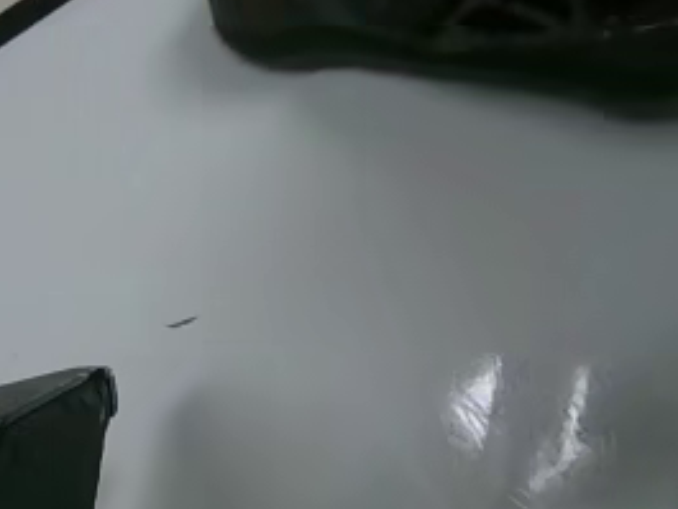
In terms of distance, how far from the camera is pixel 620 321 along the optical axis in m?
0.123

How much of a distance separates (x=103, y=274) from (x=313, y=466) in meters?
0.038

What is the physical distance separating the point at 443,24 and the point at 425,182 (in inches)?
0.86

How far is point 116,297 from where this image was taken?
129mm

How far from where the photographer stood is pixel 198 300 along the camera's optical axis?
0.423 ft

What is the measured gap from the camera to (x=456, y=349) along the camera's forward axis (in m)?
0.124

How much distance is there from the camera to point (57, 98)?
0.146 metres

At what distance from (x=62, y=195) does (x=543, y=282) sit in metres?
0.065

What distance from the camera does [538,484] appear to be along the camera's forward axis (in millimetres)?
114

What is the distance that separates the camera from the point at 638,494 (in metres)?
0.112

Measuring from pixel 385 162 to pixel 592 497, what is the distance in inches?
2.06

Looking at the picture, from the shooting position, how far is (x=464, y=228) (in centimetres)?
13.2

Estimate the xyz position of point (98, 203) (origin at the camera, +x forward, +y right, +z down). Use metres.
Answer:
(0.137, -0.032, -0.007)

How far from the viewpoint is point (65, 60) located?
0.150 meters

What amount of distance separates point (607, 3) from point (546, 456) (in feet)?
0.170

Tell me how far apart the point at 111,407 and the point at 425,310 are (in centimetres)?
4.5

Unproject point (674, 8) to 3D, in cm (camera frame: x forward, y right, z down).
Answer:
(11.0, 3.7, -2.7)

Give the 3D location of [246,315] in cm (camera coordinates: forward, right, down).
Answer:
(12.8, -1.2, 0.8)
